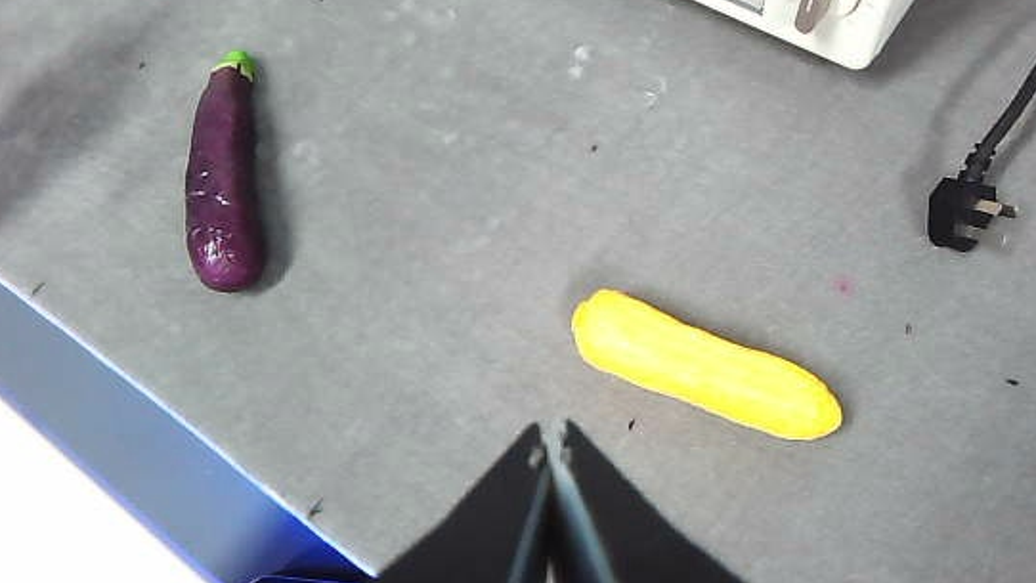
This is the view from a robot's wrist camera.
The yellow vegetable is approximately 3 cm in width.
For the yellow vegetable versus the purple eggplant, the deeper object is the purple eggplant.
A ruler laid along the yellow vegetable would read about 14 cm.
